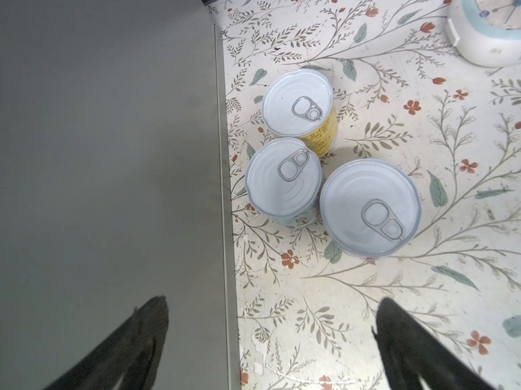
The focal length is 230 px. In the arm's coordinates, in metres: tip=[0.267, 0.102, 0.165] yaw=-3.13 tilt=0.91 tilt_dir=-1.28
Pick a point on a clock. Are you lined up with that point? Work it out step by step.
Clock: at (517, 17)
Where the gripper would land if lowered straight down: (321, 293)
Gap right in the image ≈ 0.212 m
Gap up in the image ≈ 0.226 m
Image right, in the arm's axes = (cos(yaw), sin(yaw)) = (cos(-3.13), sin(-3.13)) = (-1.000, -0.012)
Image up, in the arm's axes = (-sin(yaw), cos(yaw)) = (0.012, -1.000)
Move = gap right × image right + gap up × image up = 0.212 × (-1.000, -0.012) + 0.226 × (0.012, -1.000) = (-0.209, -0.229) m
Target = tip + move = (0.267, 0.102) + (-0.209, -0.229) = (0.058, -0.127) m
Distance to move = √((-0.209)² + (-0.229)²) = 0.310 m
Lined up (within 0.02 m)? 0.310 ≥ 0.02, so no
